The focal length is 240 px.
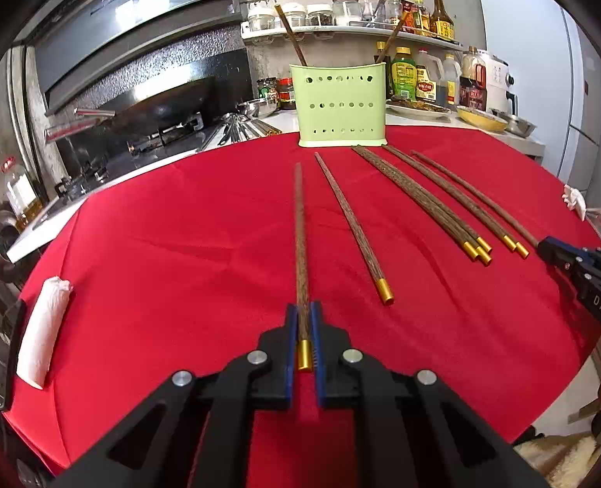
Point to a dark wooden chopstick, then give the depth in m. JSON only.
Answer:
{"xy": [301, 233], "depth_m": 0.186}

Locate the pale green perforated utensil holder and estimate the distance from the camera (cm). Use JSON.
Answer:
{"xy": [343, 105], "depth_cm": 30.6}

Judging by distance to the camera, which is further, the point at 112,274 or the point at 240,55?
the point at 240,55

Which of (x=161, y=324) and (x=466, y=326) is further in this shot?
(x=161, y=324)

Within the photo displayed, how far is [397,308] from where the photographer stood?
5.06 inches

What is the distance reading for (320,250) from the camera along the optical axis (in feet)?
0.568

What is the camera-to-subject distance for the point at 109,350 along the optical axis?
0.387 feet

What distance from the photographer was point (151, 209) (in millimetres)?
266

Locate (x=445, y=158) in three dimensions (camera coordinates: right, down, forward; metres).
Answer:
(0.212, -0.128, 0.291)

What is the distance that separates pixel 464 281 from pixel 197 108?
694 millimetres

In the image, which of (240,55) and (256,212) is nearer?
(256,212)

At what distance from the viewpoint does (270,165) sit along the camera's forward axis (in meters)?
0.309

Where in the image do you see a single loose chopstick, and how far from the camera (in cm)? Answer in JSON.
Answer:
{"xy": [354, 225], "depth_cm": 18.4}

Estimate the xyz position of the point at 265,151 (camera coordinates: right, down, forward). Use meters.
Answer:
(-0.056, -0.148, 0.359)

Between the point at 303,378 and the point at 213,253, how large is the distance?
12.3 centimetres

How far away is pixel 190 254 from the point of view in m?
0.187

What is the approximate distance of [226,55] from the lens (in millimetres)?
601

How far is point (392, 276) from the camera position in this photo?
0.147 metres

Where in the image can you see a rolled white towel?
(44, 334)

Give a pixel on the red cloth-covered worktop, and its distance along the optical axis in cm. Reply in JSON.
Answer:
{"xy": [166, 244], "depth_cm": 20.1}

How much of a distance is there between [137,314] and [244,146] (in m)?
0.345

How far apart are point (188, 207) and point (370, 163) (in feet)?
0.748
